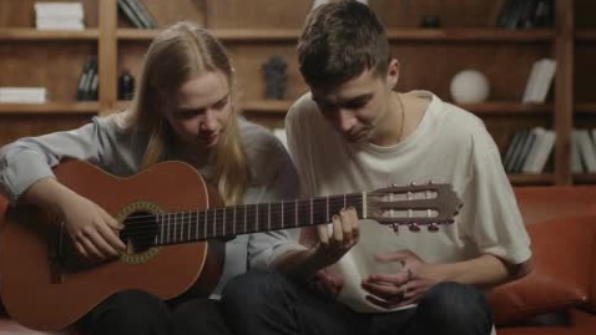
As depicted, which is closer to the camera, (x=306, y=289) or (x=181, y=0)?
(x=306, y=289)

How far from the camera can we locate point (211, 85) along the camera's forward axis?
1819 millimetres

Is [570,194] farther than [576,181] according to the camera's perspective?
No

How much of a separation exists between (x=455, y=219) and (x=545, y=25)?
9.15 feet

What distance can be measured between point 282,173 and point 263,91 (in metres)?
2.51

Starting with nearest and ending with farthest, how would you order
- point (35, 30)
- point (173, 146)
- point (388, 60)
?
point (388, 60) < point (173, 146) < point (35, 30)

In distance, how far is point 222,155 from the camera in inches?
75.3

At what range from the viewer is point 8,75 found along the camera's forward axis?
4.34 m

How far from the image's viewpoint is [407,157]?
5.77 ft

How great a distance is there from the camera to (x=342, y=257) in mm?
1766

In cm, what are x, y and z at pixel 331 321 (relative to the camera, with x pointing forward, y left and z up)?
(174, -7, -31)

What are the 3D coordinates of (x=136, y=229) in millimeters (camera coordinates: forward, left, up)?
(1819, 338, -131)

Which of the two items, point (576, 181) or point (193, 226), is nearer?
point (193, 226)

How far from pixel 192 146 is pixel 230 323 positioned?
0.49m

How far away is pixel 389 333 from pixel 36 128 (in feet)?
10.1

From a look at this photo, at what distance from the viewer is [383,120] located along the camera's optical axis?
1794mm

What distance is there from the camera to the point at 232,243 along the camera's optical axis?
75.4 inches

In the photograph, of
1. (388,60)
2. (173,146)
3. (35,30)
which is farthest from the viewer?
(35,30)

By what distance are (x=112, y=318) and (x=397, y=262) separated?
1.88 feet

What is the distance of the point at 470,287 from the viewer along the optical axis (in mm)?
1614

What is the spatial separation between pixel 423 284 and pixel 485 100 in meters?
2.89

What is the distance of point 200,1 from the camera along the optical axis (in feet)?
14.2

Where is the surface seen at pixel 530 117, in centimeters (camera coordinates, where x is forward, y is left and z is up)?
(446, -119, 26)
